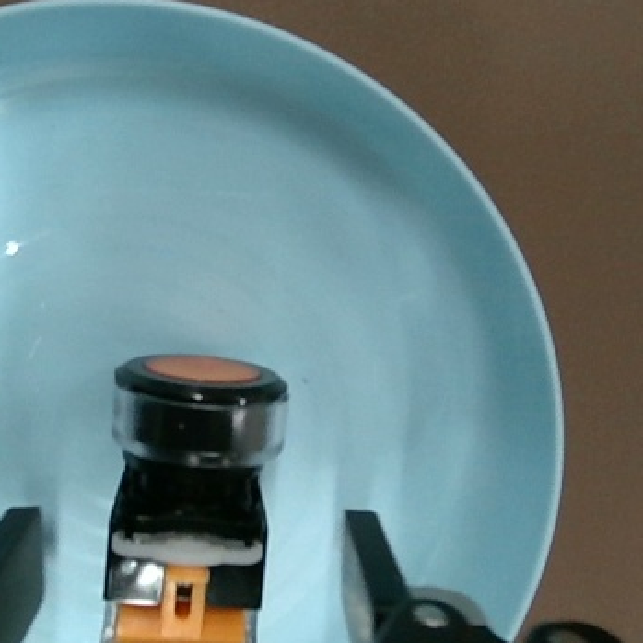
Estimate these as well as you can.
Fingertips to the blue plate seen at (43, 194), what's the distance? Answer in a sentence. It's 90 mm.
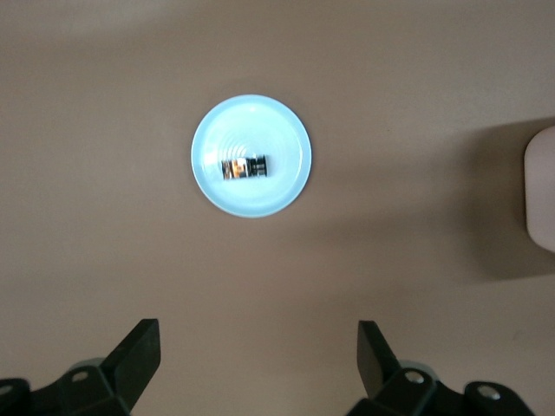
Fingertips to the blue plate seen at (247, 126), what's the distance? Answer in a sentence. It's 410 mm.
